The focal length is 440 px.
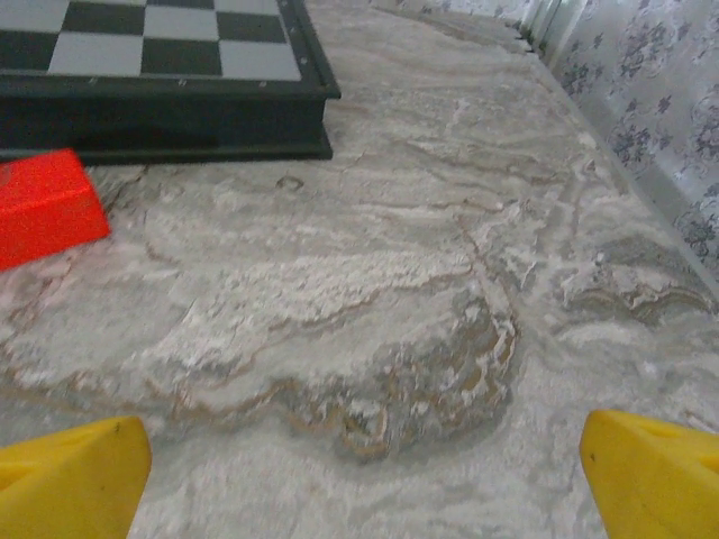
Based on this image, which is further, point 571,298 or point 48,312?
point 571,298

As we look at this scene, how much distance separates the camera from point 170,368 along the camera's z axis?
0.547 ft

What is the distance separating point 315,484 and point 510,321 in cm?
11.6

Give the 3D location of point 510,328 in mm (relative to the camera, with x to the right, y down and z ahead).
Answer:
(70, 27, 206)

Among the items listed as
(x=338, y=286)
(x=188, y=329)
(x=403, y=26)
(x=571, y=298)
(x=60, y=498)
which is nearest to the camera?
(x=60, y=498)

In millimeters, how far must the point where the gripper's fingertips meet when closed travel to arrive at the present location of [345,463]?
71

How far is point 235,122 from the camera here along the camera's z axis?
233mm

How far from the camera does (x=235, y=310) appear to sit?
7.37 inches

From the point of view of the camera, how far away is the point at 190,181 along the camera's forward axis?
0.231 meters

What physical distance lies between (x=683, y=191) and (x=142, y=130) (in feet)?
1.302

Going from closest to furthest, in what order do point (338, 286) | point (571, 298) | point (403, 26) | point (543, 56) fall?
point (338, 286) < point (571, 298) < point (403, 26) < point (543, 56)

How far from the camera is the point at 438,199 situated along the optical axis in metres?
0.256

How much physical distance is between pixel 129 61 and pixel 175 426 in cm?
18.2

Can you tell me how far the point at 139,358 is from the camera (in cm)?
16.7

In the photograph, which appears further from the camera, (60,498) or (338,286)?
(338,286)

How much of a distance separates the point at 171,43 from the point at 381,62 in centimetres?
17.1

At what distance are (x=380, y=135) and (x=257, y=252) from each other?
0.418ft

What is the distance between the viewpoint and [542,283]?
22.8 centimetres

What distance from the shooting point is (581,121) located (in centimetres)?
34.7

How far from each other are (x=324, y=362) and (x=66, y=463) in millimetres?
113

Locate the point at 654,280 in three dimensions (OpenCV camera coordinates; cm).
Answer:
(16.5, 0.6, 24.5)

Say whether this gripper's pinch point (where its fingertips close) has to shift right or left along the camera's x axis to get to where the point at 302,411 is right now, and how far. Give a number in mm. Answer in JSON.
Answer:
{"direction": "left", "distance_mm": 23}

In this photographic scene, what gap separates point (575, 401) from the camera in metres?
0.188

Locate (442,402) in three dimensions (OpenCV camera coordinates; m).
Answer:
(0.033, 0.054, 0.177)

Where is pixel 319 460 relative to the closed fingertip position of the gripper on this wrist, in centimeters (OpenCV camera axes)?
(-1.6, 3.2, 6.2)

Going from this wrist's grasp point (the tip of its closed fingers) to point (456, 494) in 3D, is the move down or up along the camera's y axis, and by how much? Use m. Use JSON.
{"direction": "down", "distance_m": 0.045}

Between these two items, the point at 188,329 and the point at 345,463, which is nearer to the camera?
the point at 345,463
